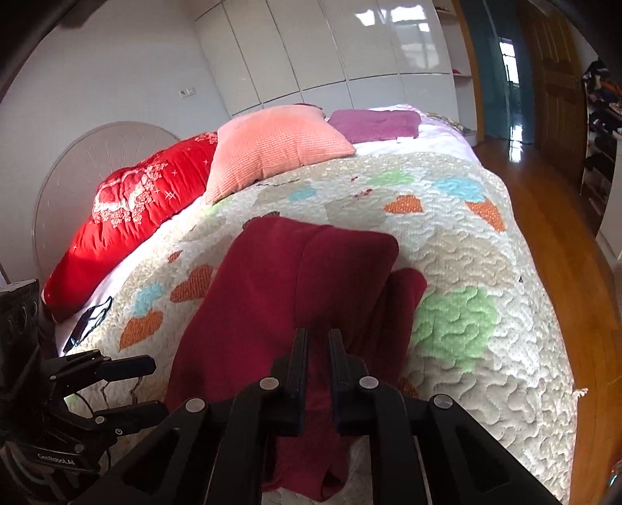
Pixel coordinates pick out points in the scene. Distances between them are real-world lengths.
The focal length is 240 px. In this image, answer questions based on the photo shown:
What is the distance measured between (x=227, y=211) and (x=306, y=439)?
0.522 meters

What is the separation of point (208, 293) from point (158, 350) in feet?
0.452

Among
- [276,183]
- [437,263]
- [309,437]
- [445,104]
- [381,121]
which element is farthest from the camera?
[445,104]

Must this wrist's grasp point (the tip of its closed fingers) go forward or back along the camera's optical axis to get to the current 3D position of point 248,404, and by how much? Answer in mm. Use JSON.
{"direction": "back", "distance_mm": 62}

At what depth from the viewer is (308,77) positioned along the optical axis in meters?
1.507

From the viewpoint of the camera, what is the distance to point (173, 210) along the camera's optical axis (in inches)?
26.48

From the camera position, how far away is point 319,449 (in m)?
0.119

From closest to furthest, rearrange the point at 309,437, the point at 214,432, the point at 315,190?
1. the point at 214,432
2. the point at 309,437
3. the point at 315,190

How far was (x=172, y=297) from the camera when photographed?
356 mm

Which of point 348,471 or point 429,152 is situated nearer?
point 348,471

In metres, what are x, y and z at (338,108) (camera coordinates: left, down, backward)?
(-0.216, -1.406, -1.644)

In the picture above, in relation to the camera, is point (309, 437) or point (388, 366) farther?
point (388, 366)

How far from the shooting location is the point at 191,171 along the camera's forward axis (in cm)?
67.6

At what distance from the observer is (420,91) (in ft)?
4.322

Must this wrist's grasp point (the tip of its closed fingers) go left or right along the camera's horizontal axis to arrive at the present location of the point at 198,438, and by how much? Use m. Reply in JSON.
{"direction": "left", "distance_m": 0.034}

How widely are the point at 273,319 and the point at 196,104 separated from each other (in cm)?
238.4

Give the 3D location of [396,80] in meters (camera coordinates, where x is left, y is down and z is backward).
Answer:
(-0.649, -1.520, -1.311)

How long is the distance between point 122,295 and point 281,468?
0.515 metres

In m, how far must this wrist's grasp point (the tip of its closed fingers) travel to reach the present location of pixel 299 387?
0.053

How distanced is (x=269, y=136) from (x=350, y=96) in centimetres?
155.2

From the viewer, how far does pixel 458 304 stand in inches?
7.91

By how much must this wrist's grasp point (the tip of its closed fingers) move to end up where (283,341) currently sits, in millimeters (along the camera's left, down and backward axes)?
(23, 13, -46)

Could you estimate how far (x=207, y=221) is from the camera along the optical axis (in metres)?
0.543

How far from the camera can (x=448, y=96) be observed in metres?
1.256

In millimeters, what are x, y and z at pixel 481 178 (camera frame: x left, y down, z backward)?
(-343, -198, -370)

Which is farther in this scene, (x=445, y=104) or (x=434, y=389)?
(x=445, y=104)

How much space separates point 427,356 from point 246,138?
24.52 inches
